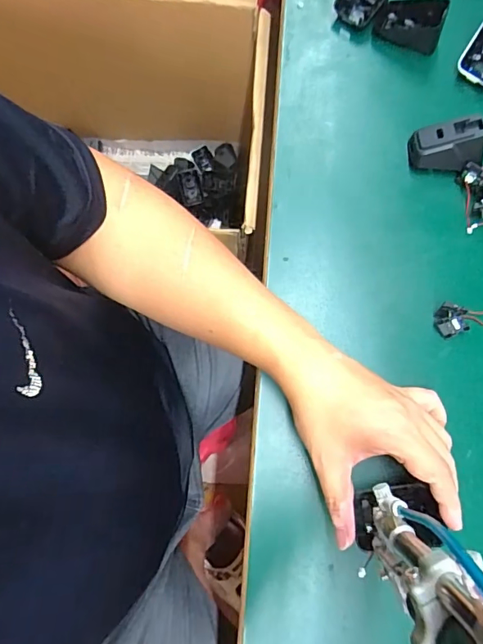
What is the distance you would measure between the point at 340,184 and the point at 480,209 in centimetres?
13.3

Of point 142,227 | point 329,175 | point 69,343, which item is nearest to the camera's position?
point 69,343

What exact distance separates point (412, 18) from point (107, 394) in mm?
472

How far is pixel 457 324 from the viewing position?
38.5cm

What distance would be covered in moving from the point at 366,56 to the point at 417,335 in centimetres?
30.4

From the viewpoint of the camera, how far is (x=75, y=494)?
0.968ft

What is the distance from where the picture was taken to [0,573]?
0.241 m

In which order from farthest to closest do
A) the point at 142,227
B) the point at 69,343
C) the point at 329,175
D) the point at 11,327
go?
the point at 329,175, the point at 142,227, the point at 69,343, the point at 11,327

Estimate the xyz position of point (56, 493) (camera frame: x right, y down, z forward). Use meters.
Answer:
(-0.105, 0.097, 0.278)

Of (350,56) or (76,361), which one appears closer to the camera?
(76,361)

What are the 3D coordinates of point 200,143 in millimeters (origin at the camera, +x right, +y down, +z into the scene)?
(-85, -379, 954)

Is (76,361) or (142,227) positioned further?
(142,227)

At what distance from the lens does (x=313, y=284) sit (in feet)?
1.359

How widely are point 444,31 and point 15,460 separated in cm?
53.2

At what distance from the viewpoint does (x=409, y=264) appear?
0.418 metres

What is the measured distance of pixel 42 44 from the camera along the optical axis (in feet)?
2.397

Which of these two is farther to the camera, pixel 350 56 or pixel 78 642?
pixel 350 56

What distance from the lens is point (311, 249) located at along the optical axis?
0.423m

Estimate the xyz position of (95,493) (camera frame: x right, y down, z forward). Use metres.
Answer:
(-0.095, 0.112, 0.317)

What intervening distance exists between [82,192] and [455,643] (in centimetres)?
33.8

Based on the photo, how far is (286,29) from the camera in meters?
0.463

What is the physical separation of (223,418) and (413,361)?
280 mm

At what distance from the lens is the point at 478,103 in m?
0.444
